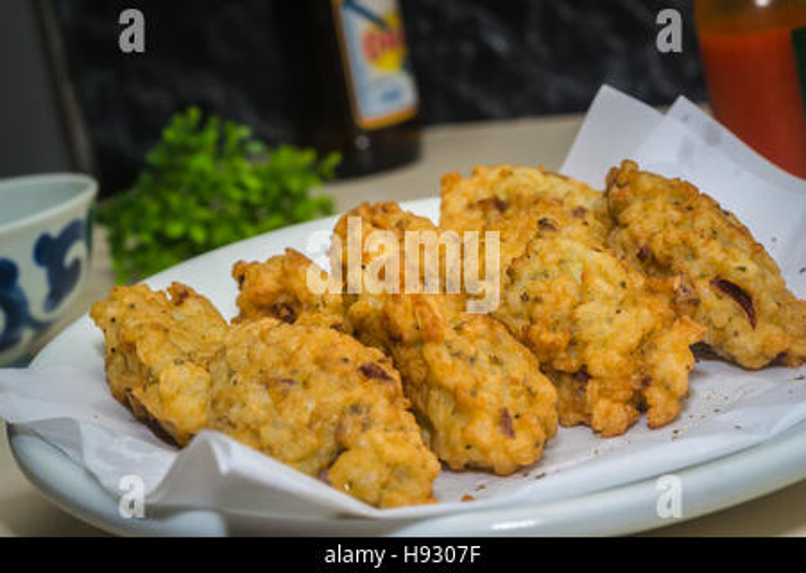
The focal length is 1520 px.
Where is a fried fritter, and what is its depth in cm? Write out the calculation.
Pixel: (454, 364)
Opposite edges: (342, 217), (525, 464)
Apparent span = √((525 − 342)² + (464 − 217)²) = 307 px
Actual span ≈ 7.9 cm
Distance = focal length × actual span / apparent span = 1520 × 7.9 / 307 = 39.1 cm
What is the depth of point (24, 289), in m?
0.482
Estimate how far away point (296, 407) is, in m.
0.376
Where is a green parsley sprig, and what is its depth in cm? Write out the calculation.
Pixel: (208, 194)
Opposite edges: (108, 230), (335, 154)
Apparent span = √((335 − 108)² + (230 − 154)²) = 239 px
Actual span ≈ 9.9 cm
Distance = focal length × actual span / apparent span = 1520 × 9.9 / 239 = 63.0 cm
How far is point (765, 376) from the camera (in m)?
0.413
